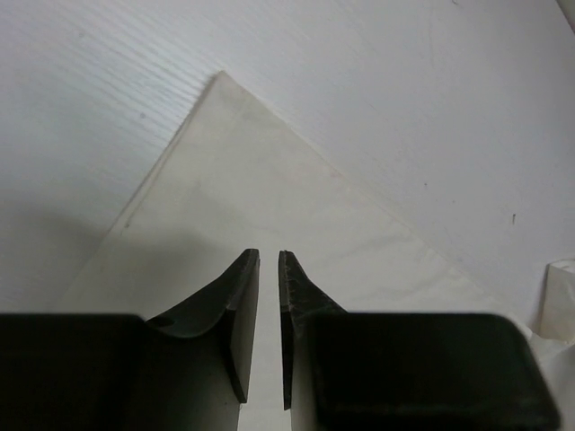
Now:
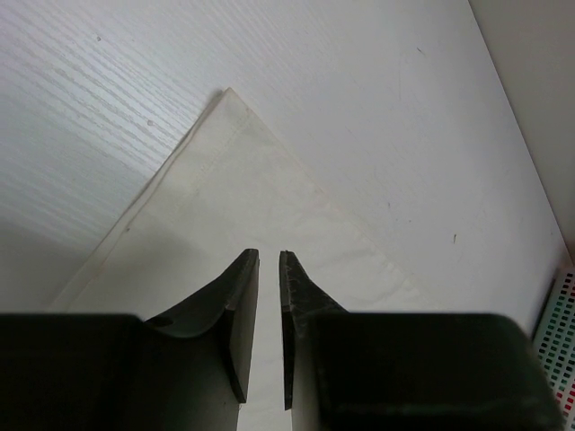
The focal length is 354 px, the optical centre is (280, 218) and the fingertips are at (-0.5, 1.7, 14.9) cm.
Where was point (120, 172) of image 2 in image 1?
[116, 169]
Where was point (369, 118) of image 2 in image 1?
[394, 89]
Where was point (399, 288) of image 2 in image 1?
[443, 277]
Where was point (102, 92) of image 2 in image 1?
[90, 90]
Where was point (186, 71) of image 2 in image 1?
[175, 57]
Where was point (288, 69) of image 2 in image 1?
[291, 43]
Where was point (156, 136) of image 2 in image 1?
[150, 128]
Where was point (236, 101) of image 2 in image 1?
[231, 84]
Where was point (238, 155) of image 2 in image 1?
[240, 142]
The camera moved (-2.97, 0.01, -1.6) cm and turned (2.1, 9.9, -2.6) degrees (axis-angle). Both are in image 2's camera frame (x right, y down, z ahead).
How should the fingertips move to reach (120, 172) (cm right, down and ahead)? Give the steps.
In image 1: (116, 169)
Lens distortion: small
With the camera's turn undone = (116, 169) rotated by (-2.1, -9.9, 2.6) degrees = (38, 168)
Parallax in x = 38 - 120 = -82 px
Pixels from centre = 38 - 280 = -242 px
Depth = (focal length * move right - pixels from centre * move ahead) / parallax = (354 * (-2.97) - (-242) * (-1.6)) / (-82) = (-1051.38 - 387.2) / (-82) = -1438.58 / (-82) = 17.5 cm
Right of the camera = (x - centre x) * depth / focal length = (120 - 280) * 17.5 / 354 = -7.9 cm
Down from the camera = (y - centre y) * depth / focal length = (172 - 218) * 17.5 / 354 = -2.3 cm
Offset = (right, down, depth) - fingertips = (-7.9, -2.3, 17.5) - (-0.5, 1.7, 14.9) = (-7.4, -4.0, 2.6) cm
Is that point where the fingertips would close? no
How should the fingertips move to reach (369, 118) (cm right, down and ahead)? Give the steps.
In image 1: (394, 89)
Lens distortion: small
With the camera's turn undone = (394, 89) rotated by (-2.1, -9.9, 2.6) degrees = (334, 112)
Parallax in x = 334 - 369 = -35 px
Pixels from centre = 334 - 280 = 54 px
Depth = (focal length * move right - pixels from centre * move ahead) / parallax = (354 * (-2.97) - 54 * (-1.6)) / (-35) = (-1051.38 - (-86.4)) / (-35) = -964.98 / (-35) = 27.6 cm
Right of the camera = (x - centre x) * depth / focal length = (369 - 280) * 27.6 / 354 = 6.9 cm
Down from the camera = (y - centre y) * depth / focal length = (118 - 218) * 27.6 / 354 = -7.8 cm
Offset = (right, down, depth) - fingertips = (6.9, -7.8, 27.6) - (-0.5, 1.7, 14.9) = (7.4, -9.5, 12.7) cm
Is that point where the fingertips would close? no
